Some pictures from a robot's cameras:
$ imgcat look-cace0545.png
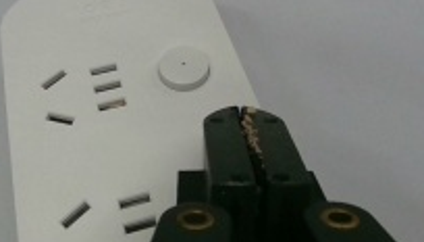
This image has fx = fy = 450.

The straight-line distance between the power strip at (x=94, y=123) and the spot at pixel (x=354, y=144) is 3 inches.
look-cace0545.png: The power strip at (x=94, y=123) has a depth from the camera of 5 inches.
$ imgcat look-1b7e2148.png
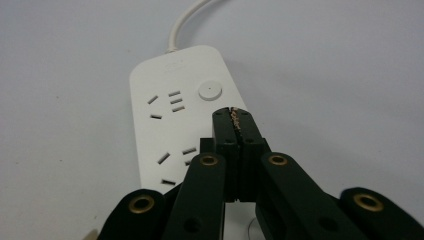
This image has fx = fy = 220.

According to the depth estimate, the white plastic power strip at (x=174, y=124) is 5 inches from the camera.
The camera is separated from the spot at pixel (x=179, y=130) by 5 inches.
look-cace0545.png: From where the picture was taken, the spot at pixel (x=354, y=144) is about 6 inches away.
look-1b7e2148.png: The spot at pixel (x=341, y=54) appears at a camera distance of 7 inches.
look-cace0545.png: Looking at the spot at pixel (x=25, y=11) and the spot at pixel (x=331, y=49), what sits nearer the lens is the spot at pixel (x=25, y=11).
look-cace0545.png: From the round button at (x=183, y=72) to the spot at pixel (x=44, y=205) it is 2 inches.
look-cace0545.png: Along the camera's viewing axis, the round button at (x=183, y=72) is 5 inches out.
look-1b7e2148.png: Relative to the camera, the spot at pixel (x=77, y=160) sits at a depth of 6 inches.
